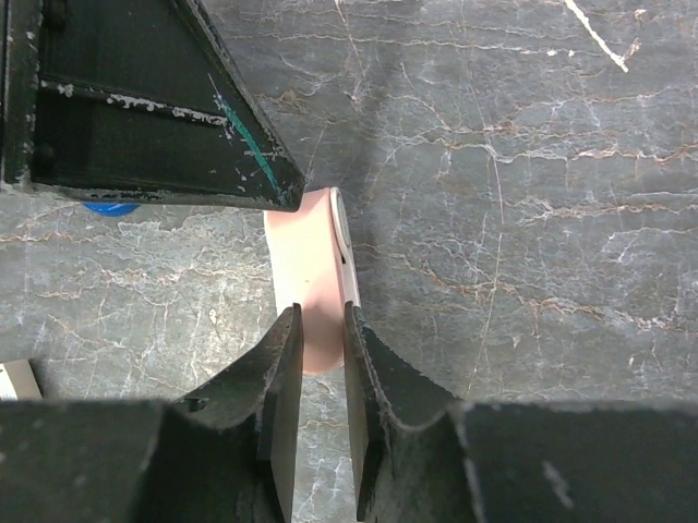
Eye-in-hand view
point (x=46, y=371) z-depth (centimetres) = 20
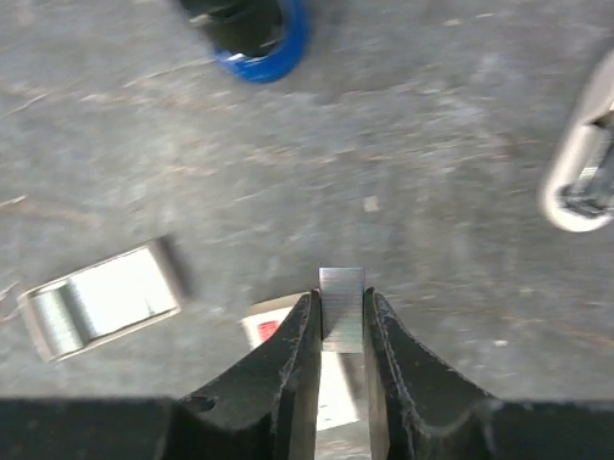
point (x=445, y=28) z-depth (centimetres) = 19
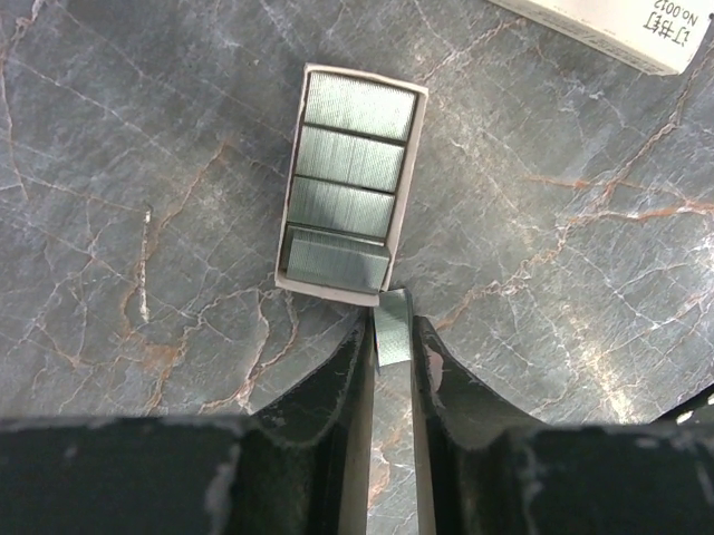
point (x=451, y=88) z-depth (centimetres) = 13
